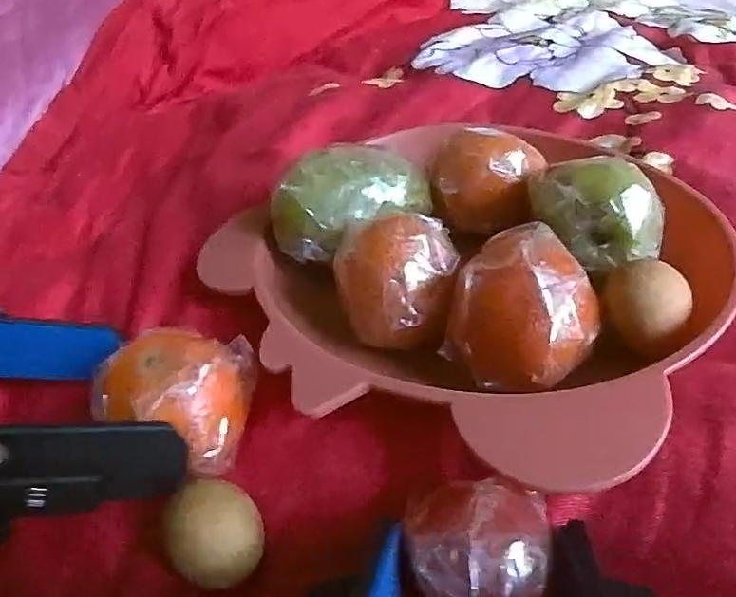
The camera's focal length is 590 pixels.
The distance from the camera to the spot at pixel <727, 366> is 12.7 centimetres.
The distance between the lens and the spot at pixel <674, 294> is 13.4 centimetres.
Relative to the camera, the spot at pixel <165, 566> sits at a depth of 12.7 centimetres.
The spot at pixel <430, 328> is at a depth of 14.8 centimetres.
